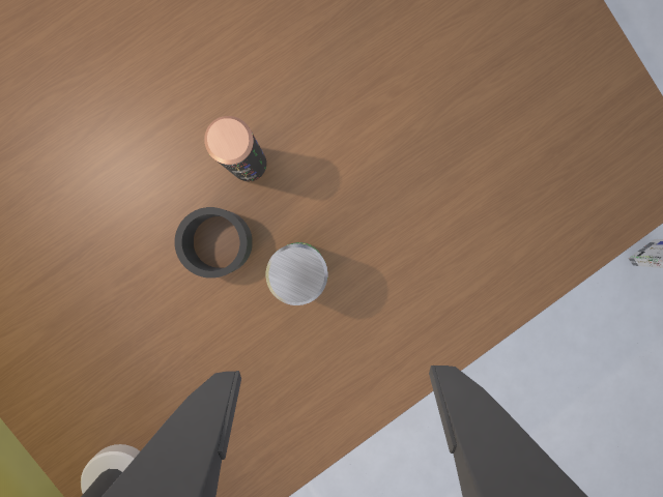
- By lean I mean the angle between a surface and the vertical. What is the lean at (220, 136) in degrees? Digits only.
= 90
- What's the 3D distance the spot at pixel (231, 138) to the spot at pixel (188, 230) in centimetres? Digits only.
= 16
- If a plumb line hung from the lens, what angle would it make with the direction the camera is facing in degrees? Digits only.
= 4
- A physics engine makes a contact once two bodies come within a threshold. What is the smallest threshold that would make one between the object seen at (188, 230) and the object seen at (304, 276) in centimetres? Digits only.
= 4
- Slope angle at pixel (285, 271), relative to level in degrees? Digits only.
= 0
